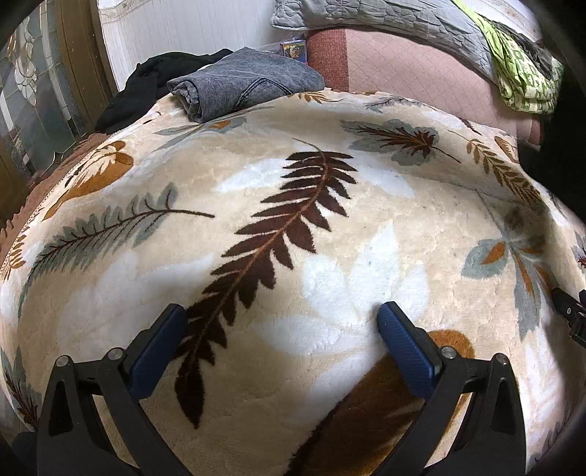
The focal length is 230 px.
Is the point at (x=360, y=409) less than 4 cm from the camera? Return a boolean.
False
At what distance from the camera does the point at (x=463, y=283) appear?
Its depth is about 10.7 cm.
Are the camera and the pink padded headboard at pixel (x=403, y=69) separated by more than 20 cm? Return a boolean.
True
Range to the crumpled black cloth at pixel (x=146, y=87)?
Its depth is about 37.8 cm.
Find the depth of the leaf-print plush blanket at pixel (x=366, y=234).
Estimated at 13.8 cm.
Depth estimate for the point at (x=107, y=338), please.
9.1 cm from the camera.
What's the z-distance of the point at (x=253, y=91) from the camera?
I'd say 28.6 cm.
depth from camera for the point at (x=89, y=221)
15.8 cm, roughly.
